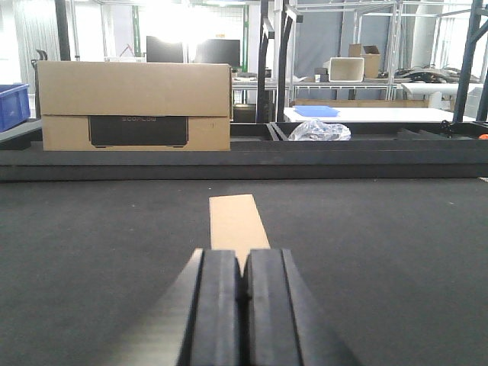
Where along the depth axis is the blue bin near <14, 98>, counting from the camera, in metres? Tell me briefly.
The blue bin near <14, 98> sits 1.764 m from the camera.
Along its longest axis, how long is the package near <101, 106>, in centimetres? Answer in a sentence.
Judging from the image, the package near <101, 106> is about 47.2 cm long.
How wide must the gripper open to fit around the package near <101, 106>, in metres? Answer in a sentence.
The width across the package near <101, 106> works out to 0.219 m.
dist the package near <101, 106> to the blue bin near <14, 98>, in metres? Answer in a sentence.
The segment joining the package near <101, 106> and the blue bin near <14, 98> has a length of 1.082 m.
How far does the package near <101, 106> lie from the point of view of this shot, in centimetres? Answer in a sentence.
The range from the camera to the package near <101, 106> is 95.8 cm.
